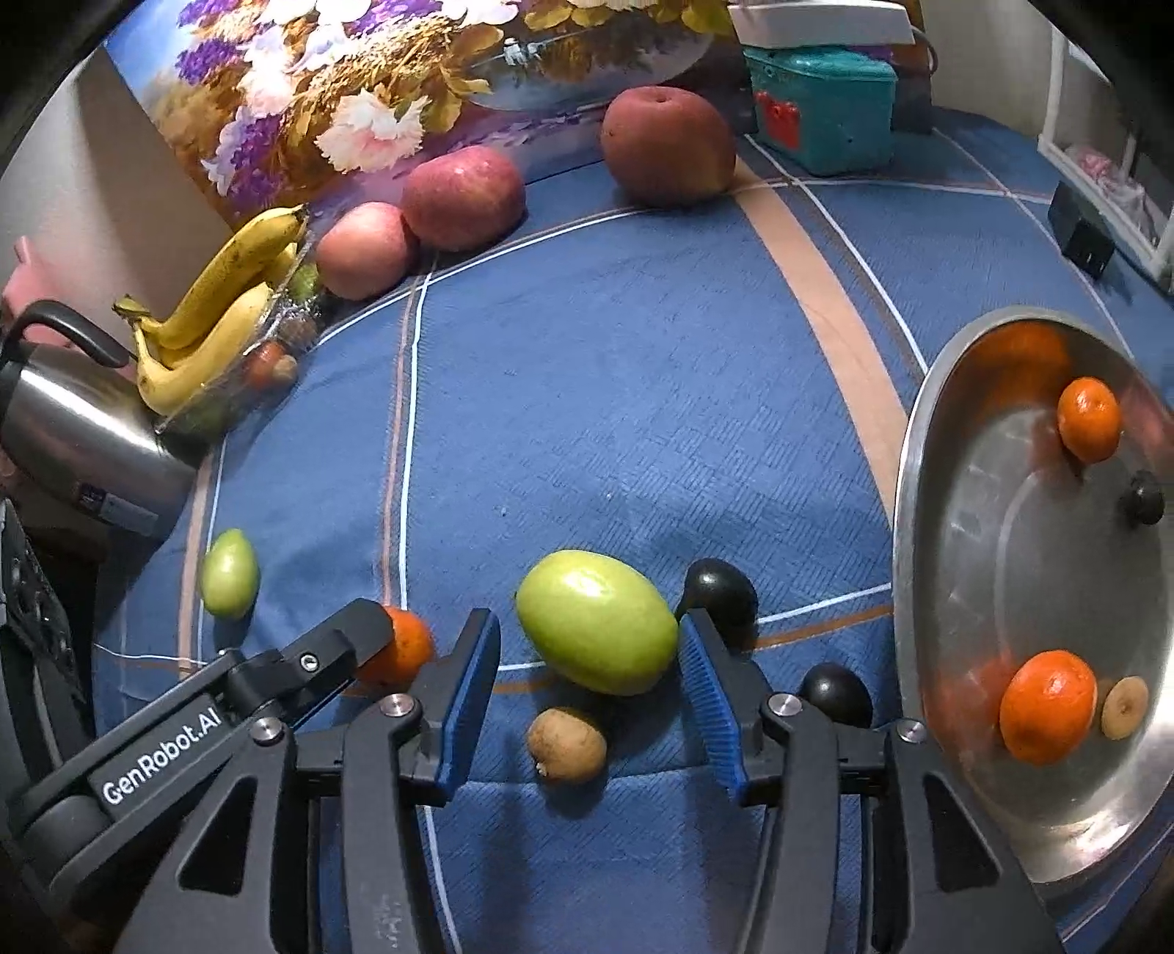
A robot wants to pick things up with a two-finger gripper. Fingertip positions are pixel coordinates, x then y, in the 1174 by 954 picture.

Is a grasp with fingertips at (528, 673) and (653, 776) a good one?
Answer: No

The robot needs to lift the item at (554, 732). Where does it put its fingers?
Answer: [[487, 740], [678, 739]]

